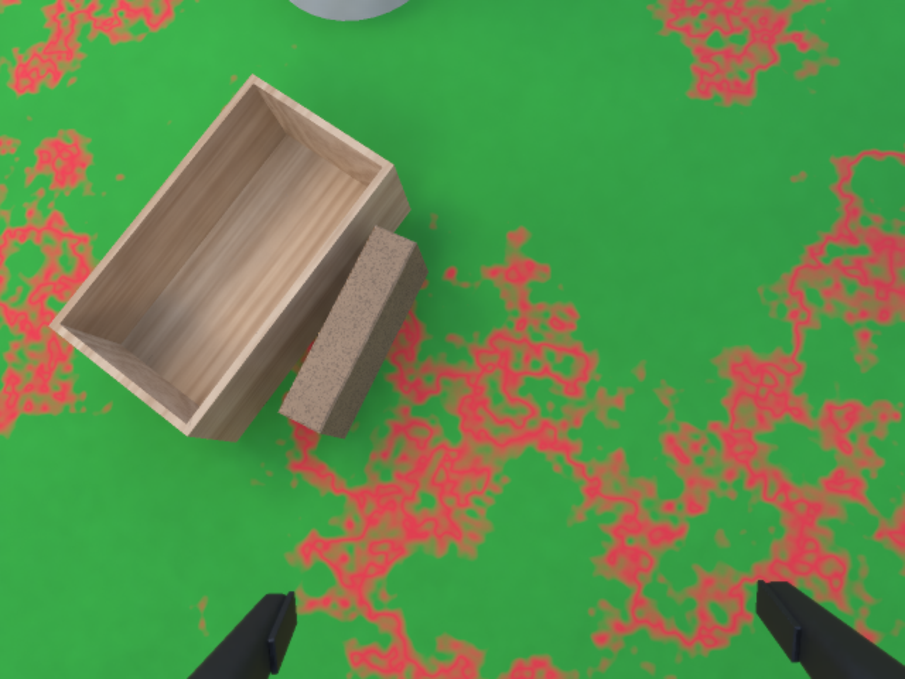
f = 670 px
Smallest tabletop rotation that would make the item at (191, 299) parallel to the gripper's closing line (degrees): 53°
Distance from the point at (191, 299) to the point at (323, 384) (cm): 9 cm
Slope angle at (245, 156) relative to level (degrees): 90°
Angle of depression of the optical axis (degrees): 77°
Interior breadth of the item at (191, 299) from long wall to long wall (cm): 7 cm
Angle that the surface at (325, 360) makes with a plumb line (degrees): 90°
